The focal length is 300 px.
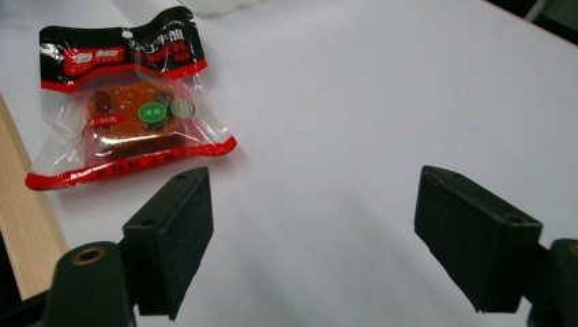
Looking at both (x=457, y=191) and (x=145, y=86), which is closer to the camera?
(x=457, y=191)

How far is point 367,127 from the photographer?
237 millimetres

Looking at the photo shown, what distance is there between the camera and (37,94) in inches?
8.62

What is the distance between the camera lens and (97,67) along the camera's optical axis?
0.725ft

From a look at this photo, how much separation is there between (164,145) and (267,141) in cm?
7.1

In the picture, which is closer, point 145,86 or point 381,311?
point 381,311

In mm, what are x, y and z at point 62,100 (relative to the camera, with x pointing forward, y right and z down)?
(219, -169, -47)

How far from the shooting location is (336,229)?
0.184m

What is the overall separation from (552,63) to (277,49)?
301 millimetres

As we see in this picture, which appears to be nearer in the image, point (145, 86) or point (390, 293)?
point (390, 293)

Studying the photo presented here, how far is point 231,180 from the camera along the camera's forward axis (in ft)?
0.640

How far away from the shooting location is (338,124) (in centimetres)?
23.5

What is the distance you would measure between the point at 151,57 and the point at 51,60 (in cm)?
6.7

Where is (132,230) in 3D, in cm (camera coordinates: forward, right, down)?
(6.4, -3.4, 1.5)

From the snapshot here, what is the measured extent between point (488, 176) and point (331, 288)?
0.152m

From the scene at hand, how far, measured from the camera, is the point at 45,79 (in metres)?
0.204

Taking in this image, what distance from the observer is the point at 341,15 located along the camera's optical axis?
0.331m

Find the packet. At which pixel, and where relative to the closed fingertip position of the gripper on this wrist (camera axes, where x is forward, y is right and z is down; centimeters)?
(128, 102), offset (8.5, -11.6, -4.7)
